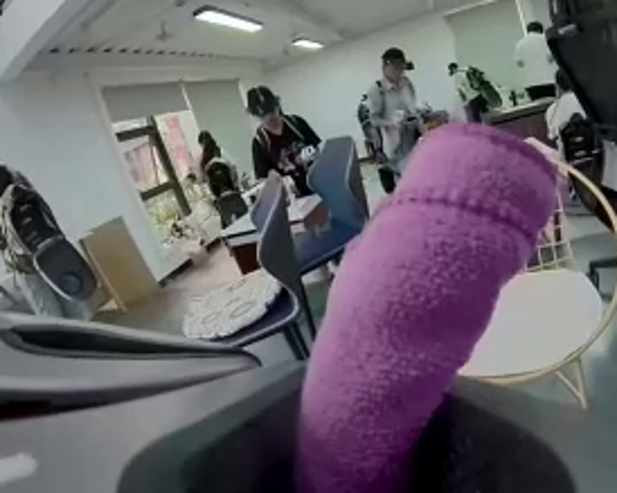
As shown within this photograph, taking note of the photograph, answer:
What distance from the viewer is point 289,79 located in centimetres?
507.1

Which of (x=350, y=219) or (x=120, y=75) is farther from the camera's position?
(x=120, y=75)

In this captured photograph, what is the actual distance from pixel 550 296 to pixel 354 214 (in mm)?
922

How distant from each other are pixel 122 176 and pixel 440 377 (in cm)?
452.6

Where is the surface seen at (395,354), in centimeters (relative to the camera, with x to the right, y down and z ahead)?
(1.8, 2.3, 6.9)

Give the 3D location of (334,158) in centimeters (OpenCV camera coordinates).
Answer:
(11.0, -38.4, 145.1)

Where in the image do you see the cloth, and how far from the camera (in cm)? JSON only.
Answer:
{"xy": [404, 332], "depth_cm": 7.0}

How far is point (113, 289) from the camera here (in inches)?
122.85

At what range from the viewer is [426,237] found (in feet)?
0.235

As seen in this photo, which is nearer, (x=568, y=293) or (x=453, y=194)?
(x=453, y=194)

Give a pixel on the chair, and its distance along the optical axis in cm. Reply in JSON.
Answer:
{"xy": [555, 309], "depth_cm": 54.6}

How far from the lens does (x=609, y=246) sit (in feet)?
4.031

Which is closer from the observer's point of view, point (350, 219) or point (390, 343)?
point (390, 343)

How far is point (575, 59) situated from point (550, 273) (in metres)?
0.685

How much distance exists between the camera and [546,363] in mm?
467

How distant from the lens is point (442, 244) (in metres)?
0.070

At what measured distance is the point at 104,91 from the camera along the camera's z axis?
374.6 cm

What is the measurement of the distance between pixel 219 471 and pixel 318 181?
61.81 inches

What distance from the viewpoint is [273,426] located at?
82 millimetres
